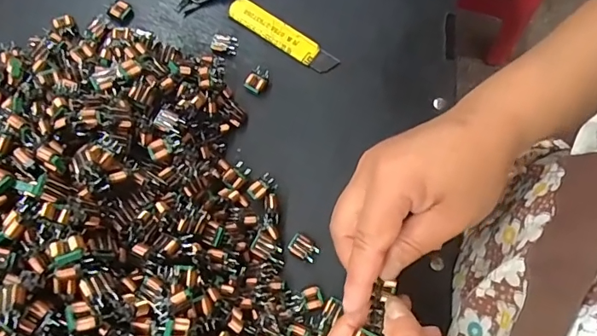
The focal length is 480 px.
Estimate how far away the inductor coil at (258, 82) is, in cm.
36.9
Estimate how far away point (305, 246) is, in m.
0.328
